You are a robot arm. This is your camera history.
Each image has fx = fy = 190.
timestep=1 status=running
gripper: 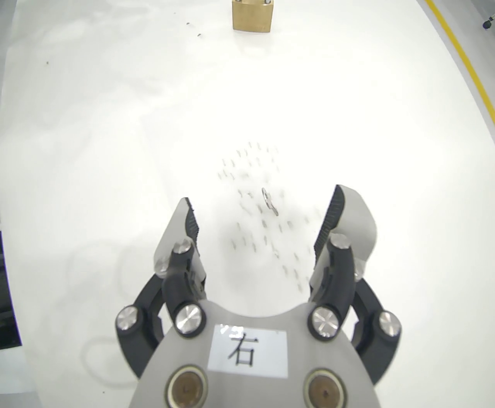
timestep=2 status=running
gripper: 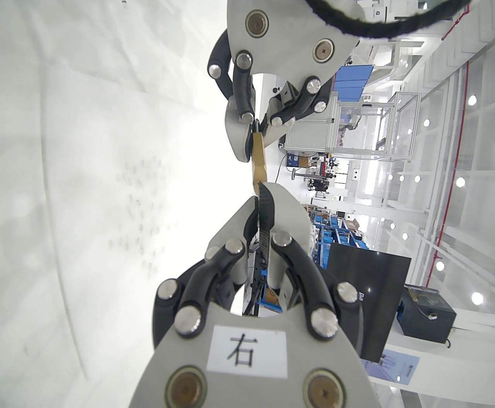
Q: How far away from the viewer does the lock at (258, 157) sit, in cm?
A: 14
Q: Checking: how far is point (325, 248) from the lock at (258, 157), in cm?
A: 409
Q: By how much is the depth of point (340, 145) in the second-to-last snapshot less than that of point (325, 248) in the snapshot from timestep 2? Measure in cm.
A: 357
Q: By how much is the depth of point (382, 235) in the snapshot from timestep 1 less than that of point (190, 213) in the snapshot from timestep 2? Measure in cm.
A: 10
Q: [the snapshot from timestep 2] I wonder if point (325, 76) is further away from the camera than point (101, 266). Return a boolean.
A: false
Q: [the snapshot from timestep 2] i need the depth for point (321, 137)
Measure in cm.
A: 278
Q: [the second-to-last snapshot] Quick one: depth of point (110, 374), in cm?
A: 15
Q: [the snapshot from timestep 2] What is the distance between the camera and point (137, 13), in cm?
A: 16
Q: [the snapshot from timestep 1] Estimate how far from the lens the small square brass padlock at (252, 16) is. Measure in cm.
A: 19
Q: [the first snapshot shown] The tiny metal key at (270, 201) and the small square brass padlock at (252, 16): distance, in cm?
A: 21
